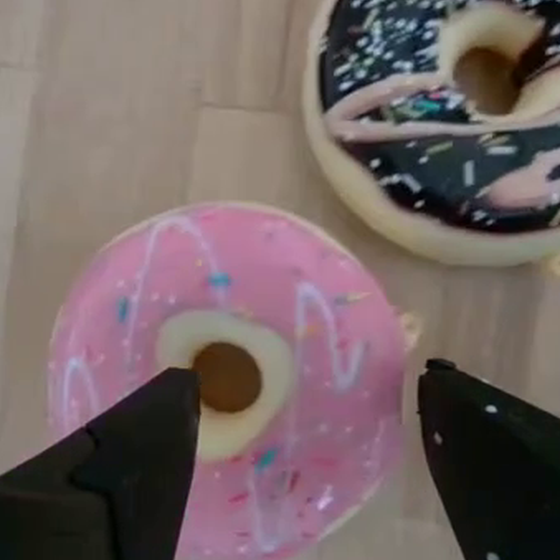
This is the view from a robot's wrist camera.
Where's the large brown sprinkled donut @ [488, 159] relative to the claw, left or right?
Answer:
Easy: right.
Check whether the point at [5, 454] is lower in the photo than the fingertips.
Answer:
Yes.
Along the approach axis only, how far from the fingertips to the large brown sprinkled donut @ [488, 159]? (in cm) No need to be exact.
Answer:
1 cm ahead.
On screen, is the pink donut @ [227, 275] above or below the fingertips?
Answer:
In the frame, the pink donut @ [227, 275] is above the fingertips.
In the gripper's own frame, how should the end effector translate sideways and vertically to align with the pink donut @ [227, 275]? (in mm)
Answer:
Move the gripper 17 mm to the left and 21 mm up.
